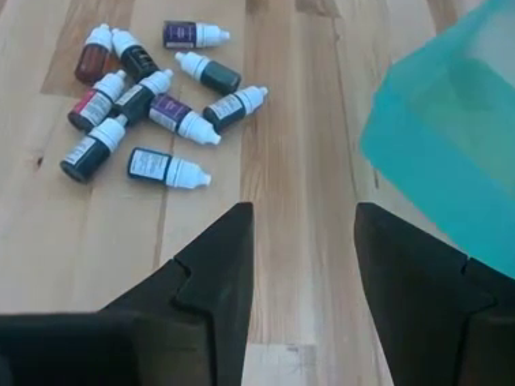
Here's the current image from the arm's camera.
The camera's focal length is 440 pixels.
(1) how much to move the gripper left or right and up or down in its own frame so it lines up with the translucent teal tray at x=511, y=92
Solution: 7.9 in right, 1.4 in down
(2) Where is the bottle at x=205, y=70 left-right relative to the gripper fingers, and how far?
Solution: 2.0 in left
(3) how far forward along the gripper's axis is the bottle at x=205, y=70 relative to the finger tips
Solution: 8.1 in
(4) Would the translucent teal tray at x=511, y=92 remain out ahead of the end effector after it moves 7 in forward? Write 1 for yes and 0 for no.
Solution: 1
